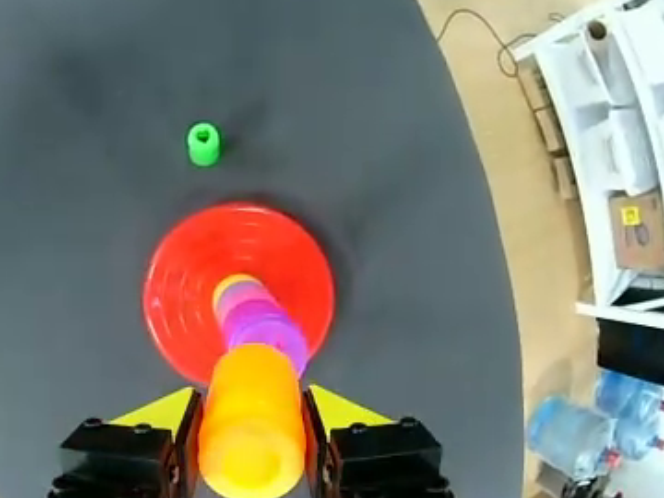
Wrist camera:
1. Please estimate how far the spot at pixel (x=388, y=491) lies from the spot at pixel (x=524, y=45).
1. 3.55 meters 2. 1.70 meters
2.
2. How far does the spot at pixel (x=32, y=19) sit from the spot at pixel (x=554, y=331)?
1. 0.91 meters 2. 0.46 meters 3. 1.82 meters
3.
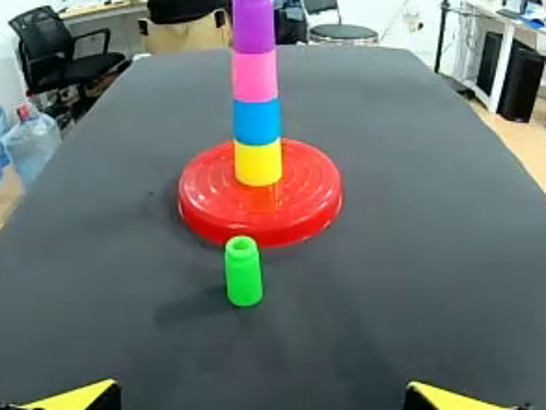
3. Please estimate how far the spot at pixel (x=235, y=40) lies from the spot at pixel (x=504, y=235).
1. 0.68 meters 2. 0.33 meters 3. 1.39 meters 4. 0.16 meters
2.
4. How far does the spot at pixel (x=82, y=62) sit from the spot at pixel (x=40, y=295)?
1. 2.43 meters 2. 0.87 meters 3. 1.72 meters 4. 1.22 meters
1.
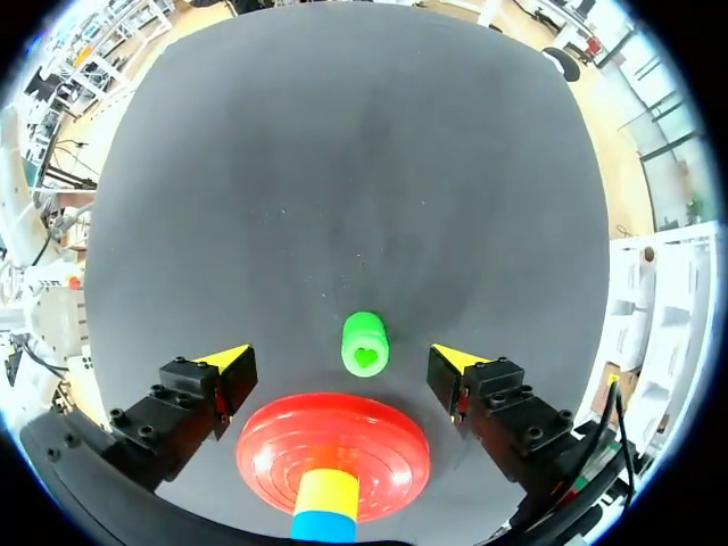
5. Please estimate how far the spot at pixel (x=360, y=60) lies from the spot at pixel (x=324, y=98).
1. 0.03 meters 2. 0.01 meters 3. 0.13 meters 4. 0.06 meters
4.
6. How far does the spot at pixel (x=362, y=276) sit from the spot at pixel (x=160, y=341)?
1. 0.37 meters 2. 0.11 meters 3. 0.06 meters 4. 0.20 meters
4.
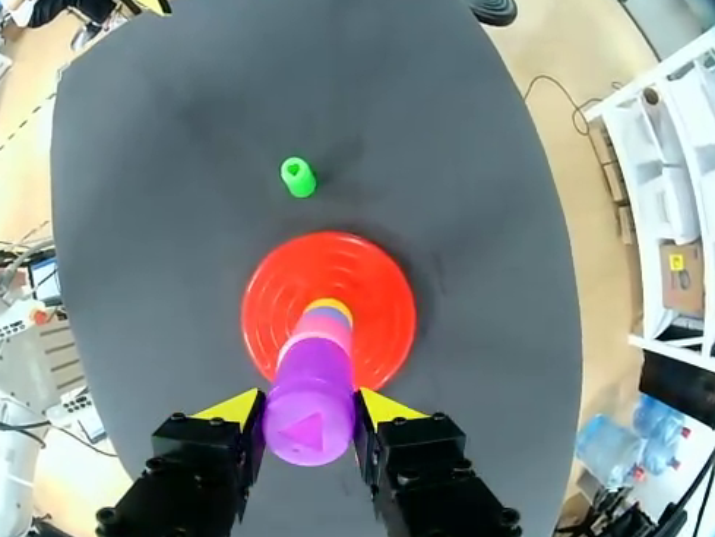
7. Please estimate how far the spot at pixel (x=111, y=425) lies from the spot at pixel (x=522, y=394).
1. 1.14 meters 2. 0.55 meters
2.
8. How far does the spot at pixel (x=540, y=338) sit from the spot at pixel (x=123, y=281)?
1. 0.50 meters 2. 1.65 meters 3. 3.00 meters 4. 0.91 meters
1.
